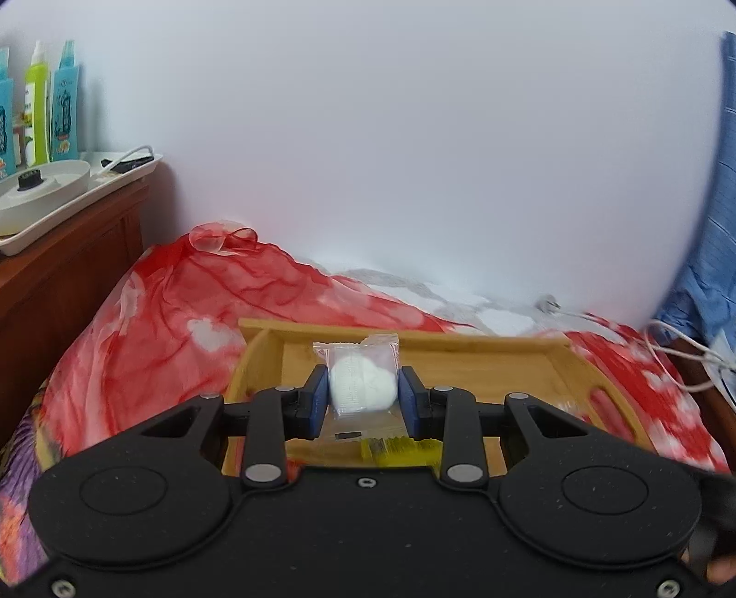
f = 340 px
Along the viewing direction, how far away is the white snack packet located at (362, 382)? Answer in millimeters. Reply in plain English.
Along the camera's viewing axis, the white snack packet located at (362, 382) is 139 mm out.
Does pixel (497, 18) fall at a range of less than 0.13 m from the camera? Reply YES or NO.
NO
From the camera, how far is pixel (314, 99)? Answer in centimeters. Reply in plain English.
Looking through the camera, pixel (314, 99) is about 39.1 cm away.
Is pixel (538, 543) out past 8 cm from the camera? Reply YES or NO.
NO
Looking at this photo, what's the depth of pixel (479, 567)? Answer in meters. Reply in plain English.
Relative to the camera, pixel (479, 567) sits at a depth of 0.038 m.
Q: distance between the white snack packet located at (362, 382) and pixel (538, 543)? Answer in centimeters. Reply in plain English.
The 3D distance between the white snack packet located at (362, 382) and pixel (538, 543) comes to 10.4 cm.
